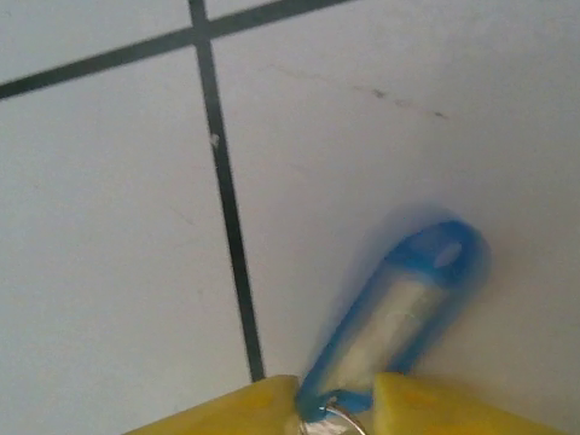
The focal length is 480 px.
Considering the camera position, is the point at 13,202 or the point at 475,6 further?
the point at 13,202

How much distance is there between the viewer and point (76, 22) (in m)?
0.113

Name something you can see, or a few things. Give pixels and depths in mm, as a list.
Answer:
- keys [405,302]: 89 mm

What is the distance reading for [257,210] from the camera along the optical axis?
0.328 ft

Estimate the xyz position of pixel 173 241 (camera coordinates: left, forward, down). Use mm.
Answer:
(26, 110, 5)

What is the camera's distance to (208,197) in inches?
4.12

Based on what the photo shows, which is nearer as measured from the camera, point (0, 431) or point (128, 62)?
point (128, 62)

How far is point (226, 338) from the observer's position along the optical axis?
10.7cm

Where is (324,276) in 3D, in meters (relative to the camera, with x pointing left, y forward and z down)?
(-0.007, 0.096, 0.012)

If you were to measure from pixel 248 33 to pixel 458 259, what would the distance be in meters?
0.060

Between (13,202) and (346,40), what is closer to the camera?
(346,40)

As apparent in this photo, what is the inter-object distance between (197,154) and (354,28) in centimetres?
4.2

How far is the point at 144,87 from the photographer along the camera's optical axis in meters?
0.108

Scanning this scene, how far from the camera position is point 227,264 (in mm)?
105

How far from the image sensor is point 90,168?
0.383ft

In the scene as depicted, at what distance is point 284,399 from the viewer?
0.265 ft

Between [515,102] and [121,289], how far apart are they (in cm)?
9.5

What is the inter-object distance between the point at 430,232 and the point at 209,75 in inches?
2.17
